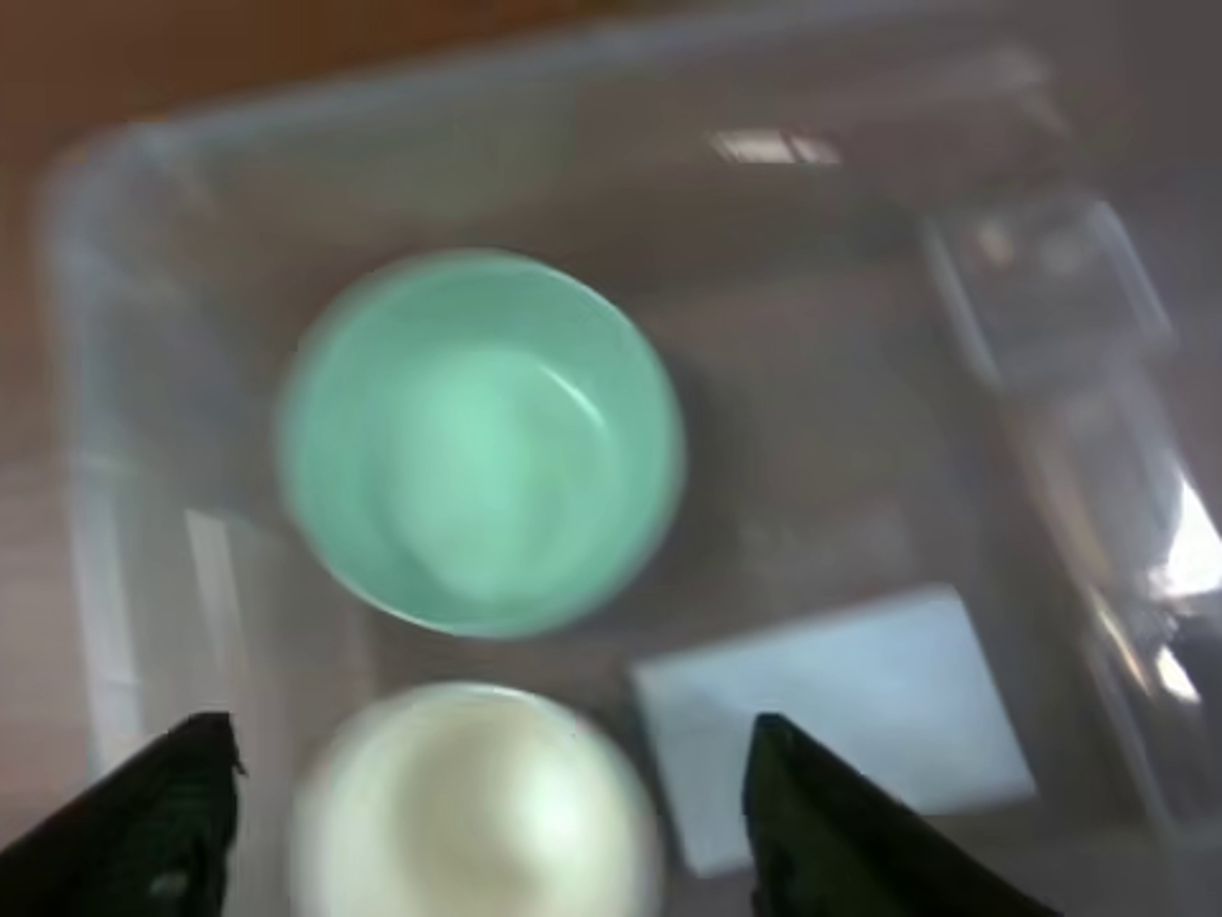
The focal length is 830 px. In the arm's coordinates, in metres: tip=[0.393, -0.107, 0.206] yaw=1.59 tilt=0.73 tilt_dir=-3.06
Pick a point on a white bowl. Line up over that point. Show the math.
White bowl: at (474, 813)
Going straight down, the gripper lands at: (517, 722)
Error right in the image ≈ -0.010 m
Error up in the image ≈ -0.022 m
Image right, in the arm's axes = (cos(yaw), sin(yaw)) = (cos(1.59), sin(1.59)) = (-0.019, 1.000)
Image up, in the arm's axes = (-sin(yaw), cos(yaw)) = (-1.000, -0.019)
Move = error right * image right + error up * image up = -0.010 * (-0.019, 1.000) + (-0.022) * (-1.000, -0.019) = (0.022, -0.010) m
New position = tip + move = (0.393, -0.107) + (0.022, -0.010) = (0.415, -0.117) m
Distance to move = sqrt(0.022^2 + (-0.010)^2) = 0.024 m
Lined up before the move (within 0.02 m)? 0.024 >= 0.02, so no
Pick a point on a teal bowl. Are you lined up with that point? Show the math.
Teal bowl: at (484, 457)
Going straight down, the gripper lands at: (517, 722)
Error right in the image ≈ -0.013 m
Error up in the image ≈ 0.089 m
Image right, in the arm's axes = (cos(yaw), sin(yaw)) = (cos(1.59), sin(1.59)) = (-0.019, 1.000)
Image up, in the arm's axes = (-sin(yaw), cos(yaw)) = (-1.000, -0.019)
Move = error right * image right + error up * image up = -0.013 * (-0.019, 1.000) + 0.089 * (-1.000, -0.019) = (-0.089, -0.015) m
New position = tip + move = (0.393, -0.107) + (-0.089, -0.015) = (0.304, -0.122) m
Distance to move = sqrt((-0.089)^2 + (-0.015)^2) = 0.090 m
Lined up (within 0.02 m)? 0.090 >= 0.02, so no
